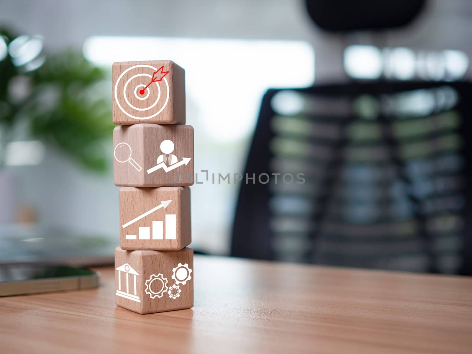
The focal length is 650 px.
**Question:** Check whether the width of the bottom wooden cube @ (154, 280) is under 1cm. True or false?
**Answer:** False.

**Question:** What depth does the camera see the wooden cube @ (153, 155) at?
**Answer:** 31.1cm.

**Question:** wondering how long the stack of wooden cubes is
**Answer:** 12.0cm.

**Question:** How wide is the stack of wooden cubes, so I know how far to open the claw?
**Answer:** 3.6cm.

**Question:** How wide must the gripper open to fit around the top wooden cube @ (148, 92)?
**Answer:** 2.9cm.

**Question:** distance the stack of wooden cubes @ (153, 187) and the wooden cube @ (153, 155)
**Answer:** 1.6cm.

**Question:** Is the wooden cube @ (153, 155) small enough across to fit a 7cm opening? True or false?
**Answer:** True.

